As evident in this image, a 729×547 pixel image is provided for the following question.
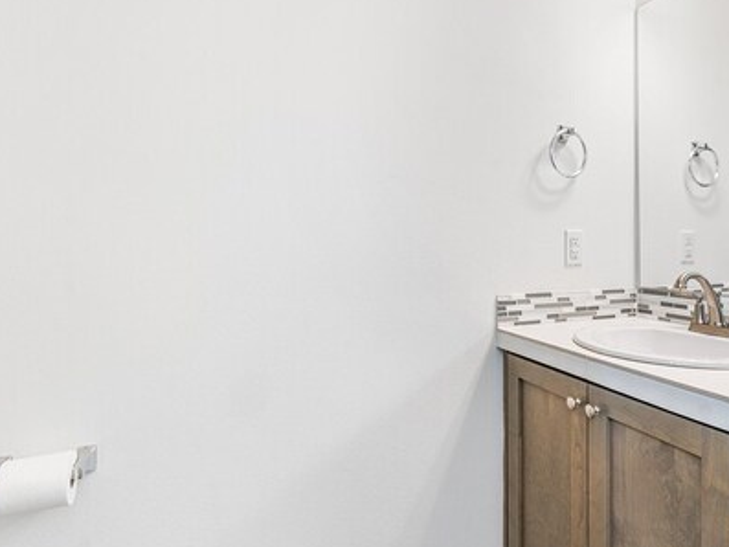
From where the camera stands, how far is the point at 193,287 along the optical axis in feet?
4.02

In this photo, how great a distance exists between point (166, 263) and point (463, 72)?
929mm

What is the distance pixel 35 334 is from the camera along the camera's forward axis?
115cm

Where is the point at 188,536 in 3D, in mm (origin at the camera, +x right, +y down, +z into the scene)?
(-388, 589, 1262)

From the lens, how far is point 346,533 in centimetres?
137

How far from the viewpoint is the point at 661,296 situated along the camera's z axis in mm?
1538

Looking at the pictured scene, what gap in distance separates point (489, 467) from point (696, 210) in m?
0.99

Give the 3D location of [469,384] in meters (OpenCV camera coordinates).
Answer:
(0.31, 0.31, 1.46)

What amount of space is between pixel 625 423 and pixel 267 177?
977 mm

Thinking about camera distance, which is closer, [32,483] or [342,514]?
[32,483]

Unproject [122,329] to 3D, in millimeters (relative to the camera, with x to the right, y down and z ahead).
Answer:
(-519, 115, 1192)

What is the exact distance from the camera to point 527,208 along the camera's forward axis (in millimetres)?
1482

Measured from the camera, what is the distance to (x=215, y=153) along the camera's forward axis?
4.01ft

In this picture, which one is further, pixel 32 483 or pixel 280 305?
pixel 280 305

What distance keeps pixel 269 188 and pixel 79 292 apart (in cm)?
45

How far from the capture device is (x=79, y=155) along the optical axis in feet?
3.75

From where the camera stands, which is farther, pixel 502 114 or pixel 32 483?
pixel 502 114

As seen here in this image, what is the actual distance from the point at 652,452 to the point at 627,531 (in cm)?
20

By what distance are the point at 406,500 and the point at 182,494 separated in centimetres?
56

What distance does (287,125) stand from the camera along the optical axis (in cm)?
126

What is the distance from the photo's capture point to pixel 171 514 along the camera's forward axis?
1247 millimetres
